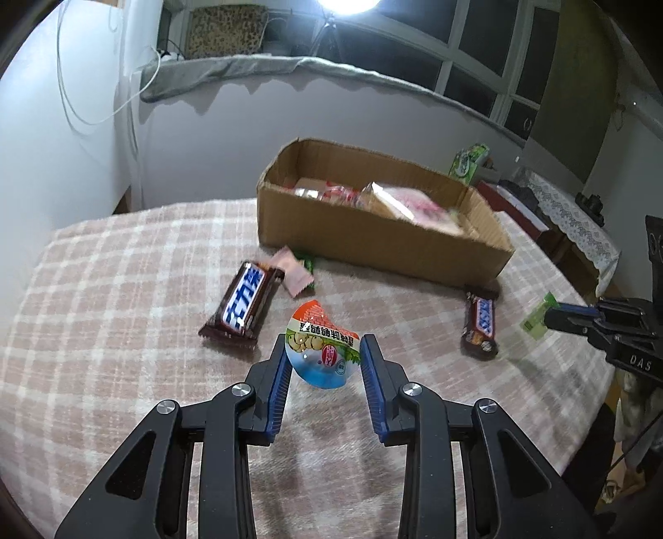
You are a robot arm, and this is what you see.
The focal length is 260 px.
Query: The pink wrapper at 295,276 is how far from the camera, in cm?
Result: Looks like 20.6 cm.
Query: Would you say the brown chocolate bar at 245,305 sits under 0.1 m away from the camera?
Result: No
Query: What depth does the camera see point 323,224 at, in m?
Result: Maybe 0.208 m.
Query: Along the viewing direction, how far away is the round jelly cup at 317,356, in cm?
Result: Approximately 10.5 cm.
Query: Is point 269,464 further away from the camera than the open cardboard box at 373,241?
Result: No
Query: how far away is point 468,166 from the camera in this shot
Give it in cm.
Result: 78.5 cm or so.
